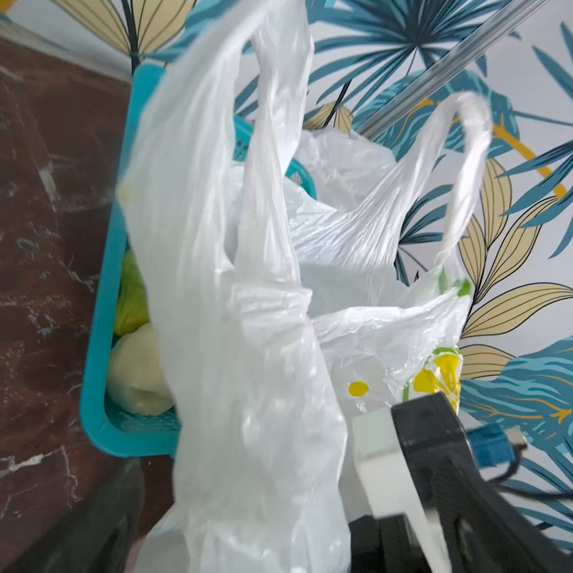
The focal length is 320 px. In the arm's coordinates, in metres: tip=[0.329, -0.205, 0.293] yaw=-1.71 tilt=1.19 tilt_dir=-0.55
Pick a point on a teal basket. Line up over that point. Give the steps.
Teal basket: at (126, 434)
Going straight down, the gripper lands at: (54, 486)
Gap right in the picture: about 0.010 m
Gap up in the picture: about 0.027 m
Picture right, in the arm's axes = (cos(yaw), sin(yaw)) = (cos(-1.71), sin(-1.71)) = (-0.139, -0.990)
Picture up, in the arm's axes = (-sin(yaw), cos(yaw)) = (0.990, -0.139)
Move = gap right * picture right + gap up * picture up = 0.010 * (-0.139, -0.990) + 0.027 * (0.990, -0.139) = (0.025, -0.014) m
Goal = tip + move = (0.329, -0.205) + (0.025, -0.014) = (0.354, -0.219) m
Length of the move = sqrt(0.025^2 + (-0.014)^2) = 0.029 m
Lined up before the move (within 0.02 m)? 0.029 >= 0.02, so no
